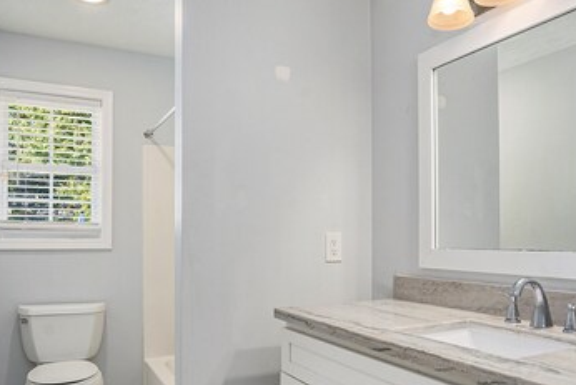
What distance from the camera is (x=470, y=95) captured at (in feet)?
5.87

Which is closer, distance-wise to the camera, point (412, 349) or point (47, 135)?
point (412, 349)

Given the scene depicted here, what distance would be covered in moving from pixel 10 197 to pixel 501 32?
112 inches

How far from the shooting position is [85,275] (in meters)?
3.16

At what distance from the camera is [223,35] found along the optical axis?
203 cm

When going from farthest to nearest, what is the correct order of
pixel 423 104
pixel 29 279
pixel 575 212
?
1. pixel 29 279
2. pixel 423 104
3. pixel 575 212

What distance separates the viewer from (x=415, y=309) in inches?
67.6

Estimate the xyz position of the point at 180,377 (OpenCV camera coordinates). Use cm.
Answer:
(-40, 70, 184)

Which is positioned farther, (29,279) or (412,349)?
(29,279)

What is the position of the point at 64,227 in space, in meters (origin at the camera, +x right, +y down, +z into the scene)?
(-1.37, 0.23, 3.16)

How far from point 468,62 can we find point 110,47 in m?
2.42

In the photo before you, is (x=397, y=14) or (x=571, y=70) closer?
(x=571, y=70)

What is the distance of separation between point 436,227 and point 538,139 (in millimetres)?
512

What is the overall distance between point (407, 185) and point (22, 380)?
8.40ft

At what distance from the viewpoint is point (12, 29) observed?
3130mm

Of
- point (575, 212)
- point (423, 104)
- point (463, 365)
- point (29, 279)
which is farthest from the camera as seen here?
point (29, 279)

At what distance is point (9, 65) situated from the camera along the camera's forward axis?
10.3 ft

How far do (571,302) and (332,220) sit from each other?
1062 mm

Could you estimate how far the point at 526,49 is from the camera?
61.8 inches

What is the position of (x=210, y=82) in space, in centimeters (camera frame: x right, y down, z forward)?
(-29, -42, 199)

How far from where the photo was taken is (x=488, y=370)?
0.88m

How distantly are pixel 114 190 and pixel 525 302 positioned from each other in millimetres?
2612

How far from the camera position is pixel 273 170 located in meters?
2.07
